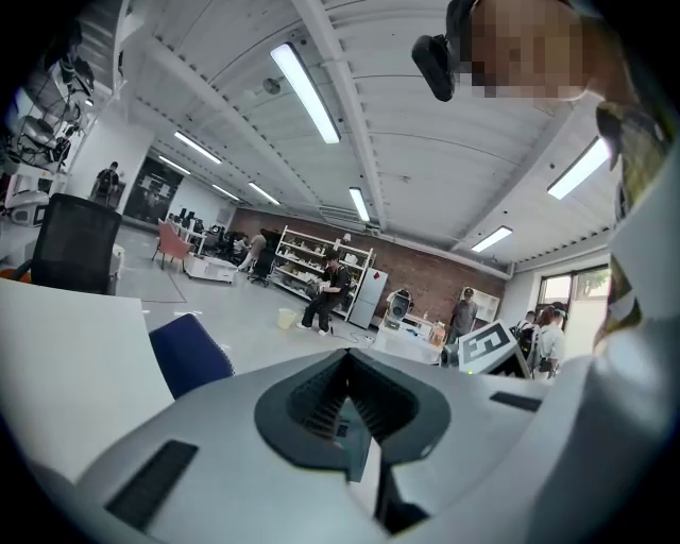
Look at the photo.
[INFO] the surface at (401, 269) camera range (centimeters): 419.2
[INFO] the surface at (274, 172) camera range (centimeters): 336.6
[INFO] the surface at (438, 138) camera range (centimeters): 136.0
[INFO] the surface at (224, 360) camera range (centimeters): 29.2
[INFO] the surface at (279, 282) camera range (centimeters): 474.6
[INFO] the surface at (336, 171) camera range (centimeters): 276.5
